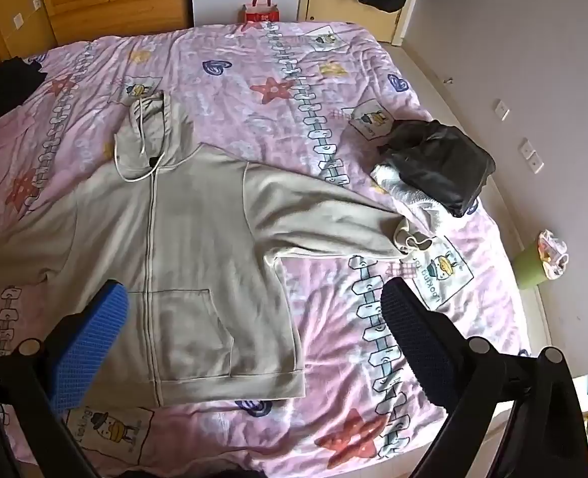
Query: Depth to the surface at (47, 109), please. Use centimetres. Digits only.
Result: 85.8
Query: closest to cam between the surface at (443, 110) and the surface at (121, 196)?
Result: surface at (121, 196)
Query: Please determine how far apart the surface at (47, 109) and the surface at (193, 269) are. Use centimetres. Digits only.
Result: 93.8
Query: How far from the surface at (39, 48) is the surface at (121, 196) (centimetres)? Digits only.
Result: 168.0
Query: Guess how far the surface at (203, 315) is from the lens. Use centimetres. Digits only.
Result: 65.2
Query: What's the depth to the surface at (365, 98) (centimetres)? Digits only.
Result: 107.1
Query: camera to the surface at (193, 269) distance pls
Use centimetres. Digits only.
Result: 69.4
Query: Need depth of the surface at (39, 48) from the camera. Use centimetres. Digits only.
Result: 121.7
